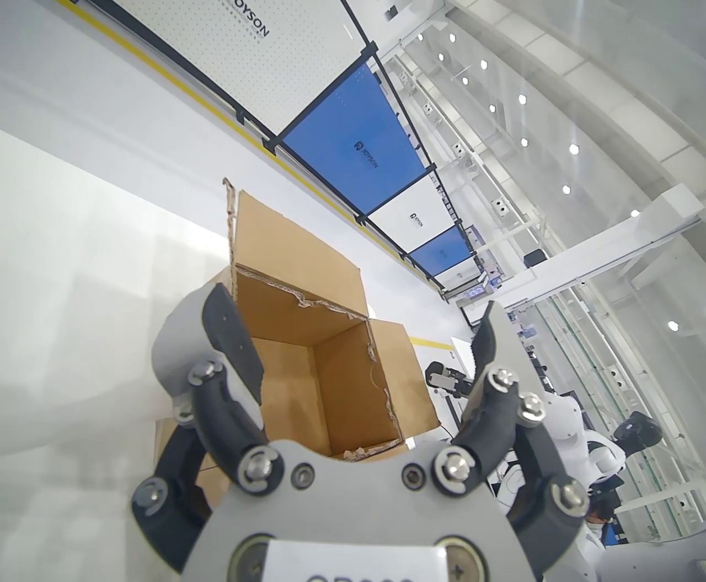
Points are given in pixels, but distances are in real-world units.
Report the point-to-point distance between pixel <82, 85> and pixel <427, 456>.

around 71.8 inches

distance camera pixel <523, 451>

around 3.0 inches

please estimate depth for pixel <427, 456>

around 2.4 inches

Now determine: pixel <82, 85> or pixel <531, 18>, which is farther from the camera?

pixel <531, 18>

